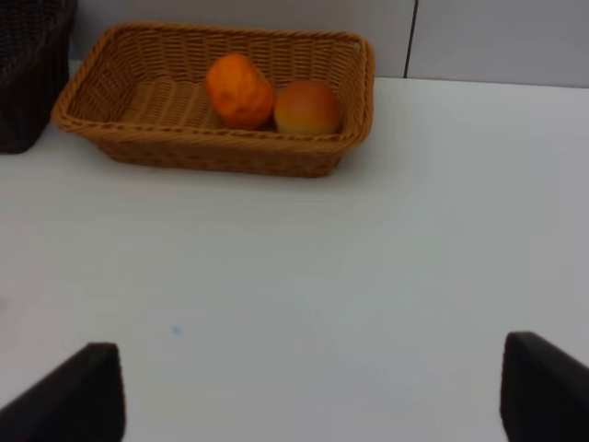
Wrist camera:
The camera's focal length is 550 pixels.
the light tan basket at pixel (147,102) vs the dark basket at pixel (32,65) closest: dark basket
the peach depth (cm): 49.1
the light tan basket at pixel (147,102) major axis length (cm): 27.5
